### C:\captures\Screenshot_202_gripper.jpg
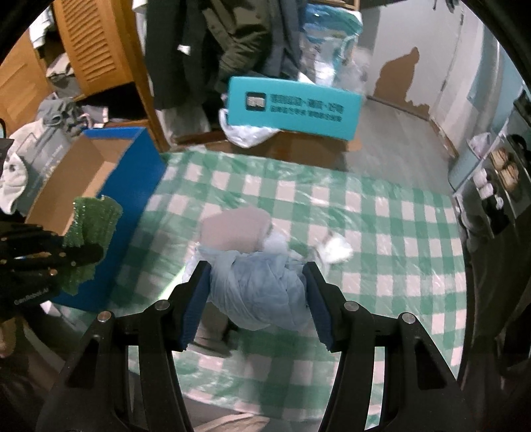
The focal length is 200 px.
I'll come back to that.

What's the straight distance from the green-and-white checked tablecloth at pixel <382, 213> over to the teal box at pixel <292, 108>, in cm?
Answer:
32.8 cm
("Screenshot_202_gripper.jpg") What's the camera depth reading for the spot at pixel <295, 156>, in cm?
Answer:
60.2 cm
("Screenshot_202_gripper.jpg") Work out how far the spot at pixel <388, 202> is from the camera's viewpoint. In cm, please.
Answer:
31.8 cm
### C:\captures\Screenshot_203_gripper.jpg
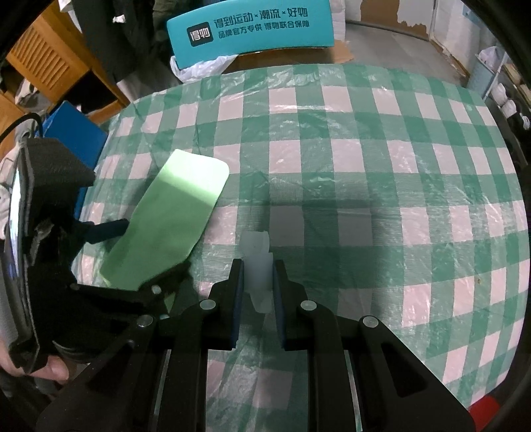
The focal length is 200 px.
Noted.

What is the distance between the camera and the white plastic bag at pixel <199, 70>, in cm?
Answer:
35.1 cm
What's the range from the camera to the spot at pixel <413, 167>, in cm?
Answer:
15.1 cm
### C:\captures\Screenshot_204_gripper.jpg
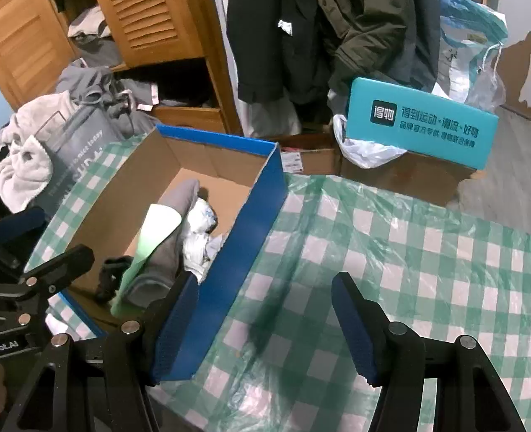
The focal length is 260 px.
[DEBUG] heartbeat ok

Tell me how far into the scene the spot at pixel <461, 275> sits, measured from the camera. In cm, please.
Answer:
28.9 cm
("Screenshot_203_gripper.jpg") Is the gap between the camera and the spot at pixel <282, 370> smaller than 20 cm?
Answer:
yes
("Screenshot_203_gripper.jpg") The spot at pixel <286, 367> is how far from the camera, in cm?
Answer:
12.5 cm
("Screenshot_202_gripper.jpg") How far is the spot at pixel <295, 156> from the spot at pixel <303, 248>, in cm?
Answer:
38.1 cm
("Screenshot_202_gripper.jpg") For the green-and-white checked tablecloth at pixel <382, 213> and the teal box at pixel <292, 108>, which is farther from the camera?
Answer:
the teal box
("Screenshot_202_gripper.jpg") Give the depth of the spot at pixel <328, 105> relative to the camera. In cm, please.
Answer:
43.7 cm
